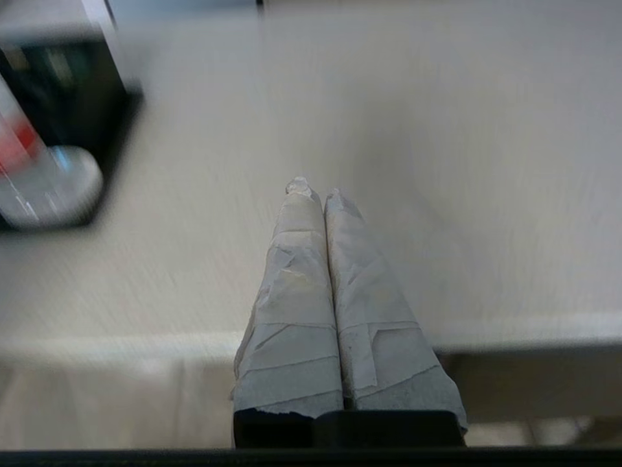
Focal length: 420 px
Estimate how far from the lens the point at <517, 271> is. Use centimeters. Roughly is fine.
36 centimeters.
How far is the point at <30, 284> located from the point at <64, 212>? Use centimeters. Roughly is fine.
8 centimeters.
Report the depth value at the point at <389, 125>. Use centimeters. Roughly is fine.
49 centimeters.
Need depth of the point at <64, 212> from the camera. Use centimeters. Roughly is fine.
40 centimeters.
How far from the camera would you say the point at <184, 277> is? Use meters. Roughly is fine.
0.36 meters.
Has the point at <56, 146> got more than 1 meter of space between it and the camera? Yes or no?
No.
